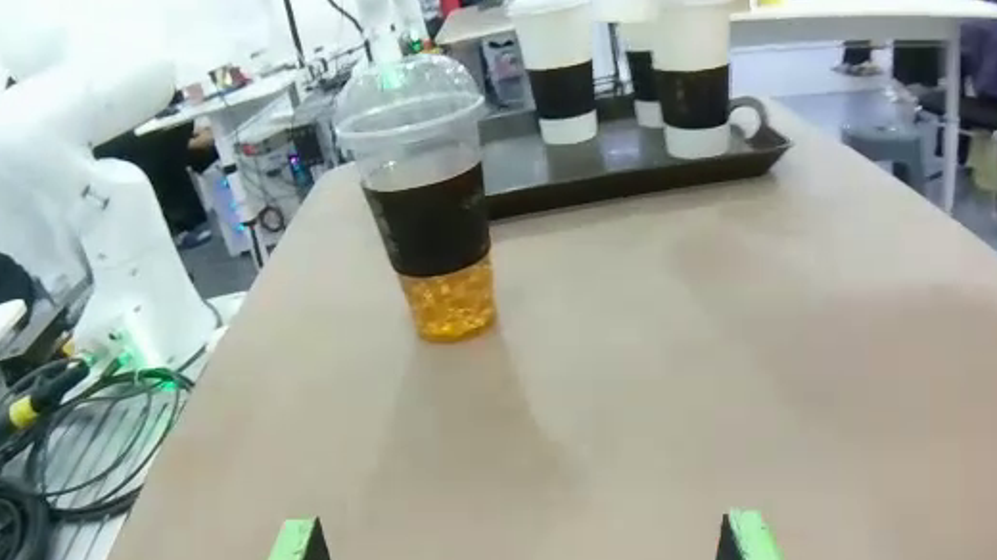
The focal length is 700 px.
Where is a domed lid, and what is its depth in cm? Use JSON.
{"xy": [392, 102], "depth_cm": 36.9}
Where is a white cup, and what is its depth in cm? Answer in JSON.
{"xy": [695, 22], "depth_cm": 57.8}
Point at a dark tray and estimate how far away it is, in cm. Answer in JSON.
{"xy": [516, 190], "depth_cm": 59.7}
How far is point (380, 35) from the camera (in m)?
2.20
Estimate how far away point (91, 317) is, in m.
0.74
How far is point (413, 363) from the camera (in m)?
0.44
